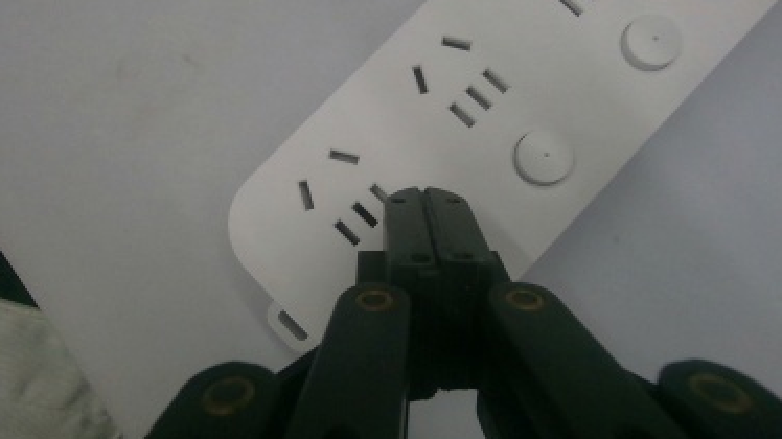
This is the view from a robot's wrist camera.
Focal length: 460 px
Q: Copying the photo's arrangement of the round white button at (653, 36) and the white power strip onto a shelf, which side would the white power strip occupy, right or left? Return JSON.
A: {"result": "left"}
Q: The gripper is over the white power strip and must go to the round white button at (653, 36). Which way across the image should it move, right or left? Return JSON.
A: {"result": "right"}
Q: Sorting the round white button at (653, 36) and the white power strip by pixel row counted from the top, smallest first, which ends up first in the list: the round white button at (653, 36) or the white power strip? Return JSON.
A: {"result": "the round white button"}
